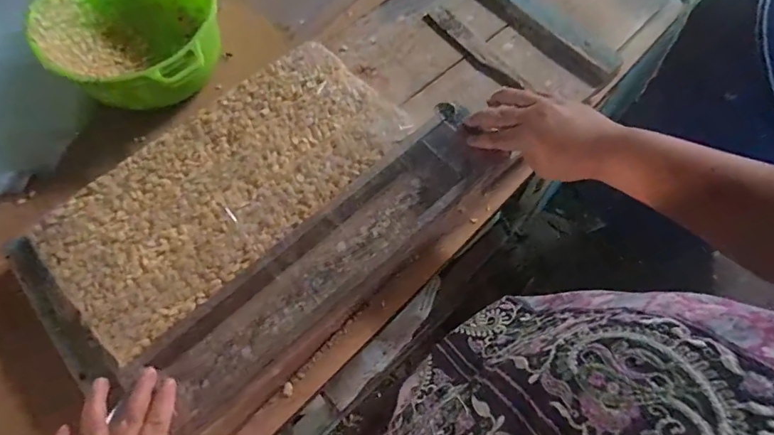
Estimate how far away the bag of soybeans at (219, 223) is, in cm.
47.6
